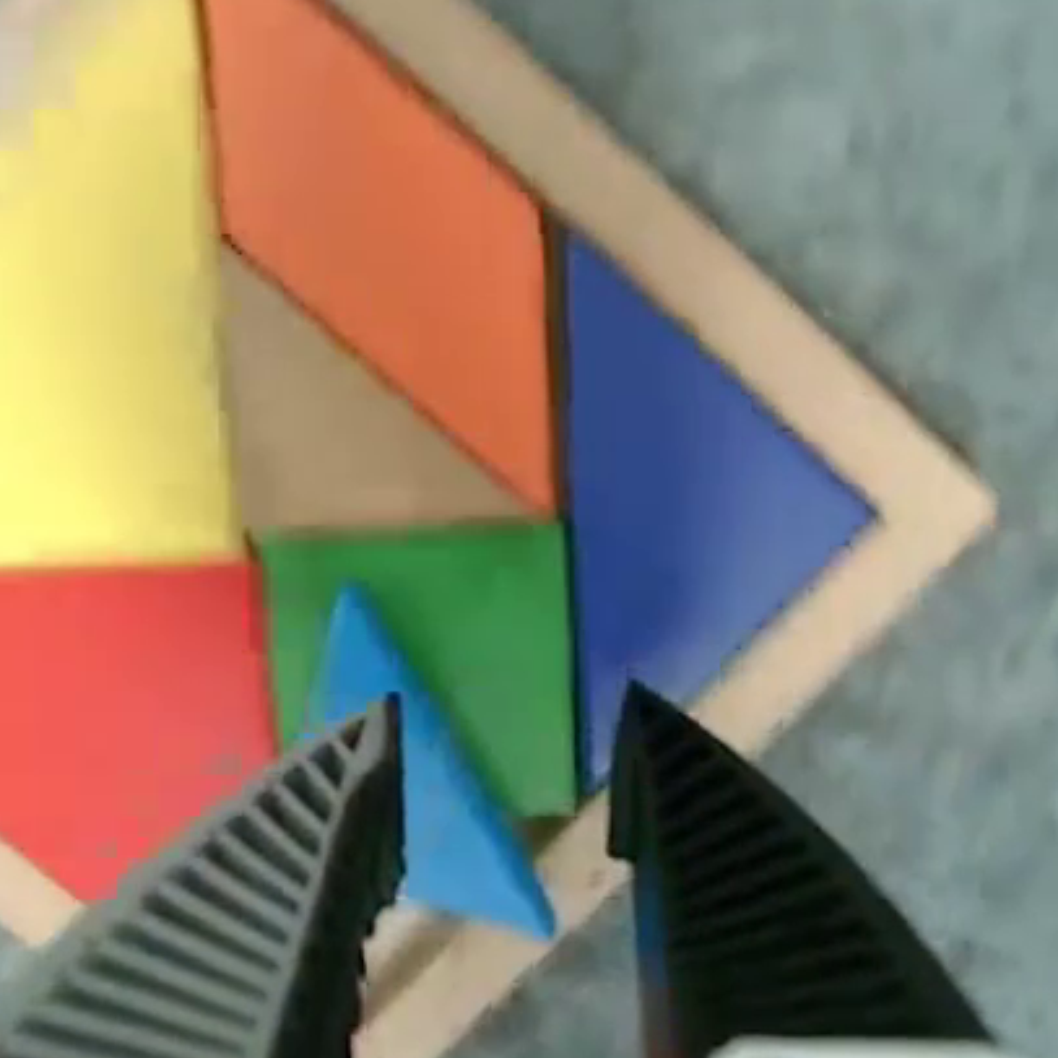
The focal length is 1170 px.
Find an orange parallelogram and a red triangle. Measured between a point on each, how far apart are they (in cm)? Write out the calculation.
Orange parallelogram: at (378, 204), depth ≈ 13.2 cm
Red triangle: at (37, 687), depth ≈ 14.8 cm
Gap in the image plane ≈ 7.2 cm
Depth gap = 14.8 - 13.2 = 1.6 cm
Total distance = sqrt(gap in the image plane^2 + depth gap^2) = sqrt(7.2^2 + 1.6^2) = 7.4 cm
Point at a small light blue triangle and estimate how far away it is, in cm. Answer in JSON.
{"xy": [427, 814], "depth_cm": 14.7}
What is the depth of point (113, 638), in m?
0.146
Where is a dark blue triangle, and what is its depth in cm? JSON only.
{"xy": [692, 490], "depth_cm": 13.8}
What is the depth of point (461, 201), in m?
0.132
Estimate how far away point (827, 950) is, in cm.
9.0
